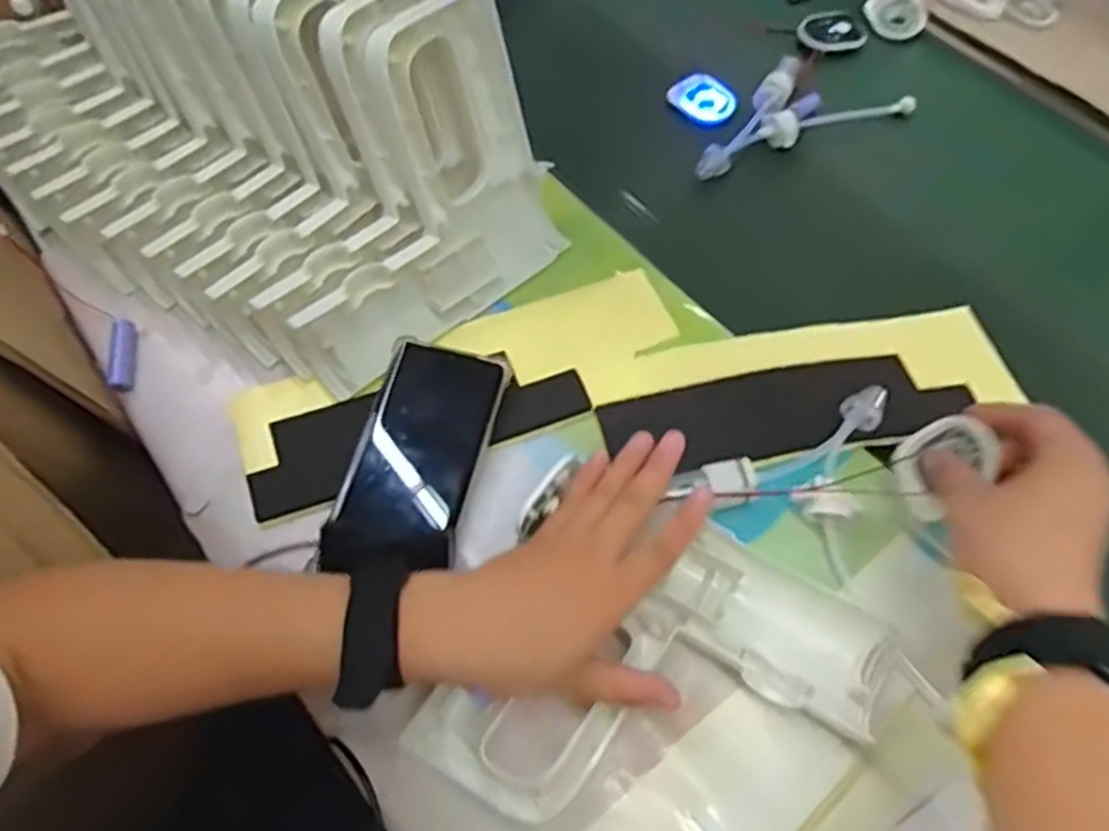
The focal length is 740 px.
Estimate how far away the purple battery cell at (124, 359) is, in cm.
49.5
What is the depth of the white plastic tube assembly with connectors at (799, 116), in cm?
63.6
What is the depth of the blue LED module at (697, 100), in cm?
65.1
